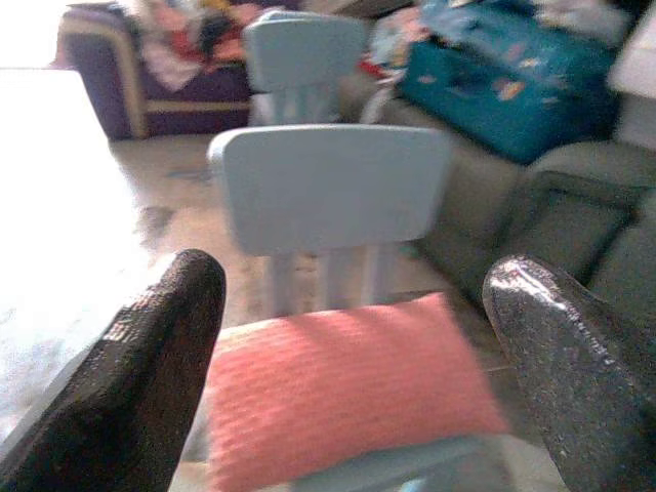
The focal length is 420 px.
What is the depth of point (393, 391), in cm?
58.4
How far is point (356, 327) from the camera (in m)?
0.665
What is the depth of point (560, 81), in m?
0.916
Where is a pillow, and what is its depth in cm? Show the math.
Pixel: (349, 384)
Edge pixels: (209, 418), (476, 354)
Size in the image = √((476 − 209)² + (418 − 354)²) = 275 px
Actual size ≈ 41.5 cm
Distance = focal length × actual size ÷ size in the image = 420 × 41.5 ÷ 275 = 63.4 cm
